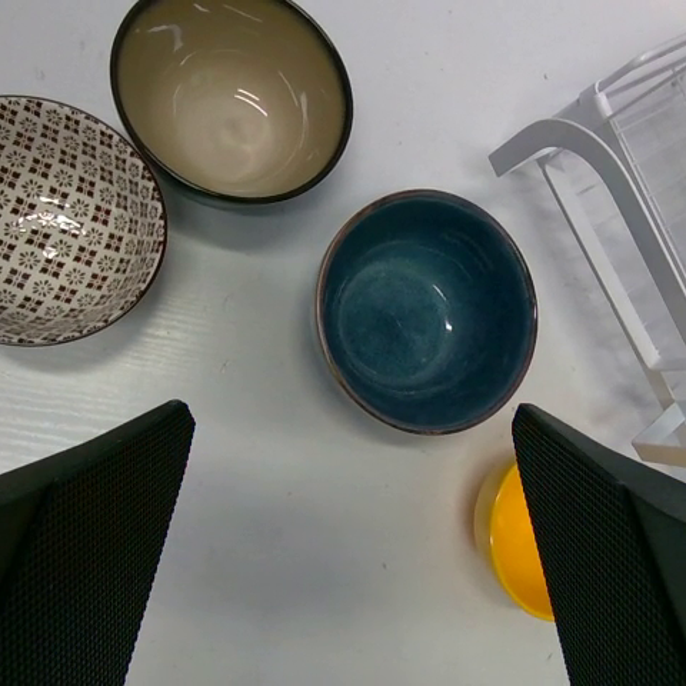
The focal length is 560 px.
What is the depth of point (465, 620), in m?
0.377
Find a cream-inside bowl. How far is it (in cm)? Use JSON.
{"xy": [233, 93], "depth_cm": 33.5}
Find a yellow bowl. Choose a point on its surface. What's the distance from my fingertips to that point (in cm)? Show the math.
Where the fingertips would meet: at (350, 413), depth ≈ 14.9 cm
Yellow bowl: at (496, 543), depth ≈ 36.2 cm
Ahead = object depth - fingertip depth = 36.2 - 14.9 = 21.3 cm
Right of the fingertips ≈ 8.7 cm
Down from the fingertips ≈ 11.0 cm
Total distance = √(ahead² + right² + down²) = √(21.3² + 8.7² + 11.0²) = 25.5 cm
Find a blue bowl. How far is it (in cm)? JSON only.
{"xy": [426, 296], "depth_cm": 38.0}
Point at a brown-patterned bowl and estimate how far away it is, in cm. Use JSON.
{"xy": [42, 225], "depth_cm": 29.7}
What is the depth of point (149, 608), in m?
0.309
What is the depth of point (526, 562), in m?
0.377
